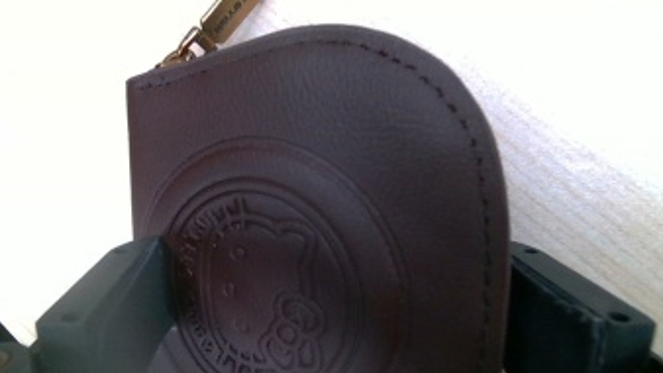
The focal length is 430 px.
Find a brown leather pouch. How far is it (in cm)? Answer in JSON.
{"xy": [318, 193], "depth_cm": 8.2}
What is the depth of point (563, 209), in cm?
9.4
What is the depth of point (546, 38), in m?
0.088
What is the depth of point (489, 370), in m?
0.066
